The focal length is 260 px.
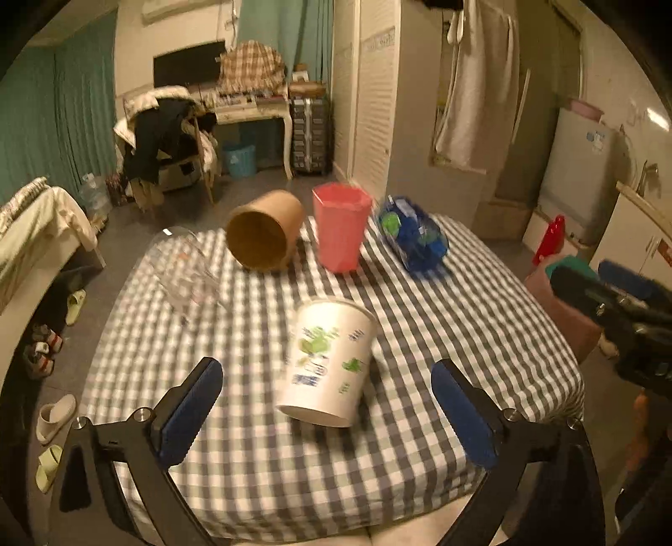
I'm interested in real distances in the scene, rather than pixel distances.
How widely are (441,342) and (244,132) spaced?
8.096 feet

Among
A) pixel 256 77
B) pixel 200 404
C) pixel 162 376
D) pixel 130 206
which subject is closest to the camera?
pixel 200 404

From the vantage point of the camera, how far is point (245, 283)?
0.988ft

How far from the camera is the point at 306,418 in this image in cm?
16.4

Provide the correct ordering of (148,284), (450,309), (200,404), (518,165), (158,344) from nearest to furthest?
1. (200,404)
2. (158,344)
3. (450,309)
4. (148,284)
5. (518,165)

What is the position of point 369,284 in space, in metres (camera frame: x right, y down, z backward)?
(0.050, -0.004, -0.302)

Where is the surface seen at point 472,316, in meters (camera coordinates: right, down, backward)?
(0.168, 0.034, -0.262)

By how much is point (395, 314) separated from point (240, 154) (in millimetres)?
2248

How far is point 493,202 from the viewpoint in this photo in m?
1.263

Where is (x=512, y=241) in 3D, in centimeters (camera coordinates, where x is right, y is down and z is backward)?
(132.3, -32.8, -147.7)

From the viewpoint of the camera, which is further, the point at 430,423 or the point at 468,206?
the point at 468,206

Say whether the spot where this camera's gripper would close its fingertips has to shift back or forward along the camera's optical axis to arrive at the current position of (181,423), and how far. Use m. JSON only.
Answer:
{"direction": "back", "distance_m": 0.065}

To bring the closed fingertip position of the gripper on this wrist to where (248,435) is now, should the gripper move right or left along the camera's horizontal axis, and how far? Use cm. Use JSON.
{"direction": "left", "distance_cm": 6.0}

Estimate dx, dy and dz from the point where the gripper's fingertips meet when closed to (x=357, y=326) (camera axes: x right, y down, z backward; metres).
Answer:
(0.022, -0.007, -0.046)

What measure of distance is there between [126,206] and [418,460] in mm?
2693

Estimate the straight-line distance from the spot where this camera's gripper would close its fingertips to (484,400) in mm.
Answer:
81

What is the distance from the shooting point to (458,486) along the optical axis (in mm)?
137

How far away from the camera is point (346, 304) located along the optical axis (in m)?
0.182

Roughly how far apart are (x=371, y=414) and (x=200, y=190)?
2.256 meters

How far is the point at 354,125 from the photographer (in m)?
1.520

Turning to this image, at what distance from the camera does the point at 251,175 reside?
2.137 metres

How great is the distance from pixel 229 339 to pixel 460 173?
51.38 inches

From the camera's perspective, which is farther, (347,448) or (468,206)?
(468,206)

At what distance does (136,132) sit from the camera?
917 millimetres

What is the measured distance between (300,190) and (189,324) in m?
1.792

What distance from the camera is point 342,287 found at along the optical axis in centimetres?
29.8

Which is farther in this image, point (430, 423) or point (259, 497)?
point (430, 423)
